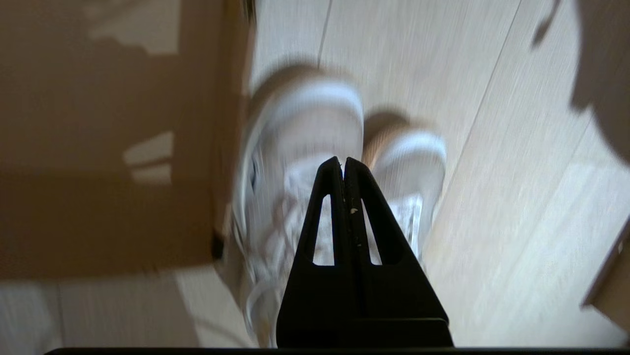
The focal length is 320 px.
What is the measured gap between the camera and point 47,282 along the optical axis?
0.30 meters

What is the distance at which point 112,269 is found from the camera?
1.030 feet

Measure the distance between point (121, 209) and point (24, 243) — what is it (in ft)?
0.27

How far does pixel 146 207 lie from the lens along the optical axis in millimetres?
301

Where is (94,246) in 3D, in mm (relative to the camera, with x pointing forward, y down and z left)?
(299, 65, 212)

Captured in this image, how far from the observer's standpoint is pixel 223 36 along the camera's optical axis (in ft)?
0.87

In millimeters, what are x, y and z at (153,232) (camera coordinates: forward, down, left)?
(314, 54, 163)

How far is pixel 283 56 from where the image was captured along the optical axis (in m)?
0.28

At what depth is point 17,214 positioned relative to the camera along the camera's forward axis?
0.875 ft

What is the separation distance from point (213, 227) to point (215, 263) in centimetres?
5.1

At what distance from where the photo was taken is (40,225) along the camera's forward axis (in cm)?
27.6

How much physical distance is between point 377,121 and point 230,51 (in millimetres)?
157

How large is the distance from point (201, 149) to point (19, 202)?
0.504 feet

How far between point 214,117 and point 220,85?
0.03 meters

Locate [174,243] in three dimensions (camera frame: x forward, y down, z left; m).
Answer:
(0.327, 0.067, 0.147)

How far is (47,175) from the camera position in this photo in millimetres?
262

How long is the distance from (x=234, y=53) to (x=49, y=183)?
19.2cm

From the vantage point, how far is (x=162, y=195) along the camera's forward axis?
0.30m
